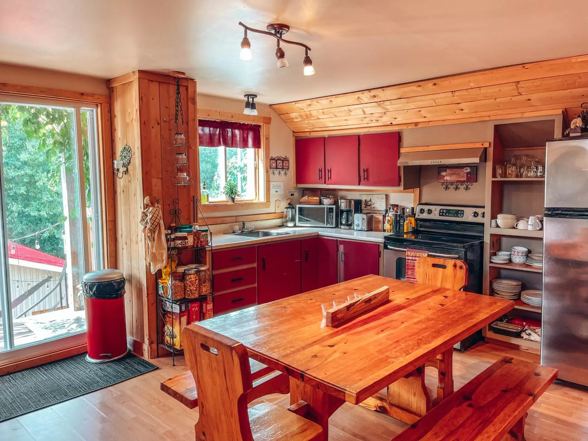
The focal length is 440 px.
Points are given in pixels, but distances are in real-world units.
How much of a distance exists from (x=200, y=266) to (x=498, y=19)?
8.96 ft

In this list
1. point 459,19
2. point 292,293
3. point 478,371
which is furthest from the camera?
point 292,293

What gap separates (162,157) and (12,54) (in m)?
1.22

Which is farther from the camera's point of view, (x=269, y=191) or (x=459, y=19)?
(x=269, y=191)

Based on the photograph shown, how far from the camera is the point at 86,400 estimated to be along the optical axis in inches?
117

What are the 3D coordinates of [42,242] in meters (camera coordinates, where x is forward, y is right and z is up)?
(3.67, -2.11, -0.19)

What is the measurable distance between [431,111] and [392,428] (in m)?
2.81

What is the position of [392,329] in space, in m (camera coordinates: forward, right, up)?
(2.01, 0.45, -0.50)

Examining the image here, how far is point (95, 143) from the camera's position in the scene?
3854 millimetres

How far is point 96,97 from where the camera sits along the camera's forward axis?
3740mm

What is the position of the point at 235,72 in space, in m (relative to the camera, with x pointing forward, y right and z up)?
(3.53, -0.47, 1.20)

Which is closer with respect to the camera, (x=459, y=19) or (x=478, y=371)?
(x=459, y=19)

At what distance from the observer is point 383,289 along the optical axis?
8.01ft

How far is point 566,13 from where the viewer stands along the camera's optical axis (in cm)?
224

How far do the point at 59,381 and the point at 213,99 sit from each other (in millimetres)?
2945

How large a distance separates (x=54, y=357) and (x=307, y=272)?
8.26ft

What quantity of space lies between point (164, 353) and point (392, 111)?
3.11 m

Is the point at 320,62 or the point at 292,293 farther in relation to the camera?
the point at 292,293

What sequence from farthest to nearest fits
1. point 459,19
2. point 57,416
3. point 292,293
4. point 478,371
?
point 292,293 > point 478,371 > point 57,416 > point 459,19

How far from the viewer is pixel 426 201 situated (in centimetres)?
467

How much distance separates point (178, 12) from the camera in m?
2.20

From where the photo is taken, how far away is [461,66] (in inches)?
131

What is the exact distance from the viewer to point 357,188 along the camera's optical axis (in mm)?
4953
